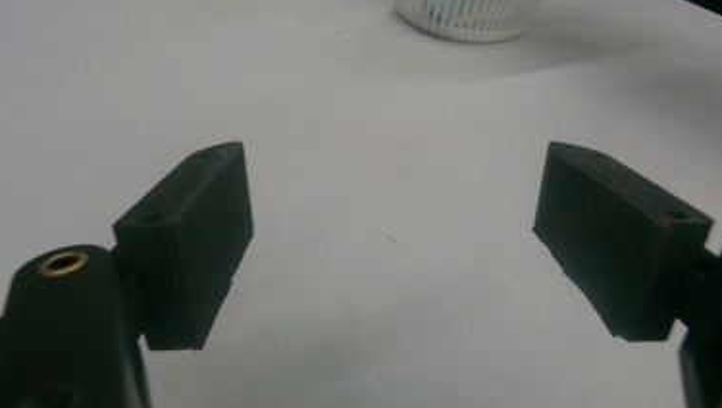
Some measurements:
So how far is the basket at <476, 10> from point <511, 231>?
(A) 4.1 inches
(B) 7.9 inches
B
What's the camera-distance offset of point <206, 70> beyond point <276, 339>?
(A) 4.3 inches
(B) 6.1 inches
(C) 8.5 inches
A
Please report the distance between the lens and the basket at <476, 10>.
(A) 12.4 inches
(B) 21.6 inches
A
